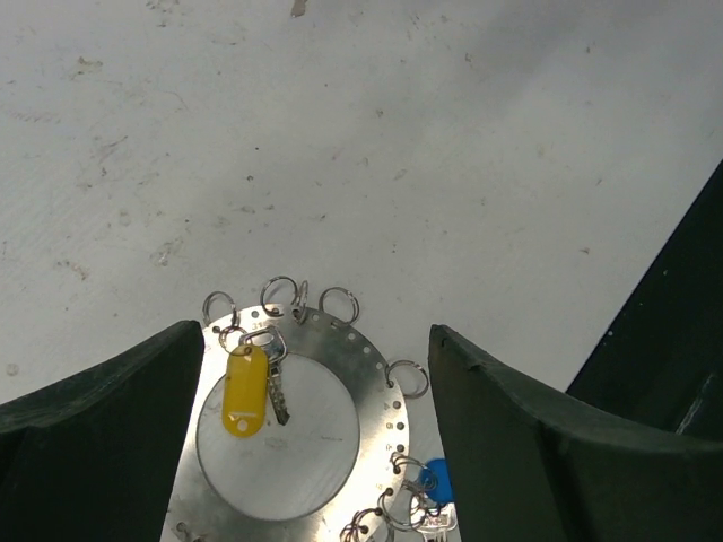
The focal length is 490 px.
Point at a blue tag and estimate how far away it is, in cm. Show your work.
Location: (434, 477)
Endpoints: (430, 461), (440, 504)
Size in the image = √((440 - 430)² + (504 - 461)²) = 44 px
Real size ≈ 2.3 cm
Depth = focal length · real size / size in the image = 490 · 2.3 / 44 = 25.6 cm
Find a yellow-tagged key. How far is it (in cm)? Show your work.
Location: (244, 381)
Endpoints: (241, 437), (248, 345)
Size in the image = √((248 - 241)² + (437 - 345)²) = 92 px
Real size ≈ 4.8 cm
Depth = focal length · real size / size in the image = 490 · 4.8 / 92 = 25.6 cm
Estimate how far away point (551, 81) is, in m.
0.33
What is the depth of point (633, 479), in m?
0.05
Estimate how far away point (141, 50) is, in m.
0.31
